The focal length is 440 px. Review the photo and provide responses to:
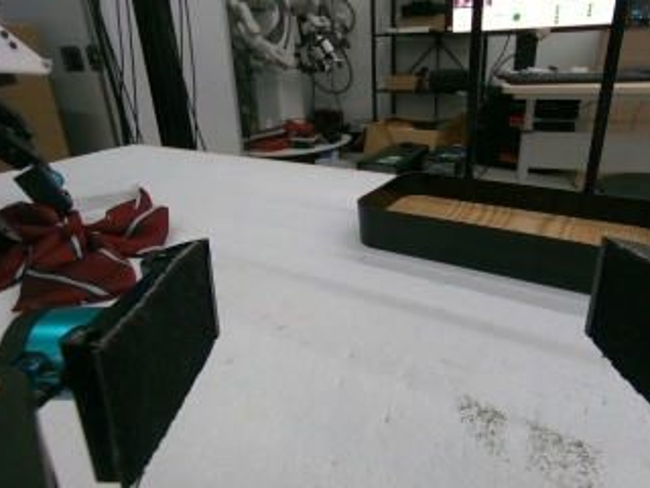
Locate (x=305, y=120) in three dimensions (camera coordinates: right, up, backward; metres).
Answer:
(-0.131, 0.866, -3.125)

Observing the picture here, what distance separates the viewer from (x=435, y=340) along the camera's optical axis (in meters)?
0.211

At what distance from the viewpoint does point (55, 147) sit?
1819mm

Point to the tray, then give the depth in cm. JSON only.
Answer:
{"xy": [525, 238], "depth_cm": 24.5}

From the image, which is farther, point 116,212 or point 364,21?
point 364,21

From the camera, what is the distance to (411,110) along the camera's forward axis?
124.06 inches

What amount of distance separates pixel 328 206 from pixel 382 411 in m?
0.245

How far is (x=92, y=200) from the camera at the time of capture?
1.453ft

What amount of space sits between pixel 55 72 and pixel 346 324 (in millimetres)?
2401

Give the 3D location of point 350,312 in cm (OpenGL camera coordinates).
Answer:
(1.4, -3.7, -24.0)

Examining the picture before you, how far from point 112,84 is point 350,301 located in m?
1.298

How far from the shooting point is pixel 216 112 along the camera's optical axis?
2.410 m

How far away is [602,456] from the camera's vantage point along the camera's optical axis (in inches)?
5.74

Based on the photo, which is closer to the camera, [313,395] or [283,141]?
[313,395]

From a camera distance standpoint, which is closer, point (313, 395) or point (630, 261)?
point (630, 261)

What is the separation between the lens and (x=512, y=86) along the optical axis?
1.301 m

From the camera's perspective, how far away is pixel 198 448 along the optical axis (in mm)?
166

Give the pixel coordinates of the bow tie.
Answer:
(57, 249)

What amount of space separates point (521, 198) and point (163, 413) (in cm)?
31.7
